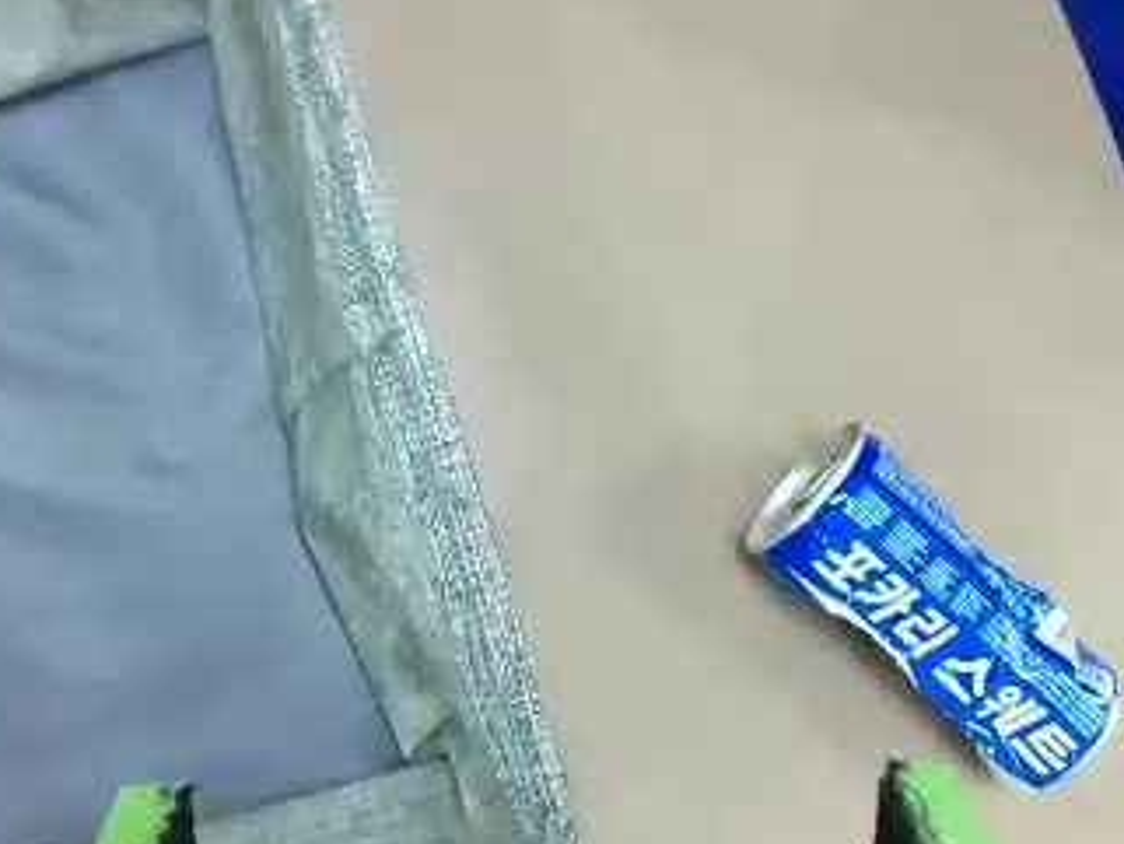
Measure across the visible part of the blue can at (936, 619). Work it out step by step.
Real span ≈ 4.3 cm
Endpoints: (896, 663), (994, 558)
Span in pixels = √((994 - 896)² + (663 - 558)²) = 144 px
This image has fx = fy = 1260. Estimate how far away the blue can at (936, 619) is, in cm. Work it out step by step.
Depth = focal length × real span / span in pixels = 1260 × 4.3 / 144 = 37.6 cm
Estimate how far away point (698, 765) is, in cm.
37.8
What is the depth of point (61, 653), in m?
0.34
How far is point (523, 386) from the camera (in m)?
0.39
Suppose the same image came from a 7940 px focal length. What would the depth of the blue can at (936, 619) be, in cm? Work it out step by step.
Depth = focal length × real span / span in pixels = 7940 × 4.3 / 144 = 237.1 cm
